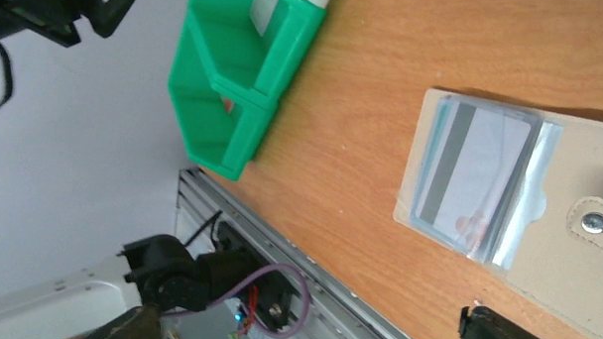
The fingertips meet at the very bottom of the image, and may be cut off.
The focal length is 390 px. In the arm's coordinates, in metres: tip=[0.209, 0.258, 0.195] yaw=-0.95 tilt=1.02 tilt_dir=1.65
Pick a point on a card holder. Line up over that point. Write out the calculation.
Card holder: pixel (569, 266)
Going straight down, the gripper lands at: (591, 255)
Offset right in the image ≈ -0.011 m
Offset up in the image ≈ -0.007 m
Image right, in the arm's axes = (cos(yaw), sin(yaw)) = (cos(-0.95), sin(-0.95)) = (0.582, -0.813)
Image up, in the arm's axes = (-sin(yaw), cos(yaw)) = (0.813, 0.582)
Move = offset right × image right + offset up × image up = -0.011 × (0.582, -0.813) + (-0.007) × (0.813, 0.582) = (-0.012, 0.005) m
Goal = tip + move = (0.209, 0.258) + (-0.012, 0.005) = (0.197, 0.263) m
Length of the move = √((-0.012)² + 0.005²) = 0.013 m
Lined up before moving (within 0.02 m)? 0.013 < 0.02, so yes
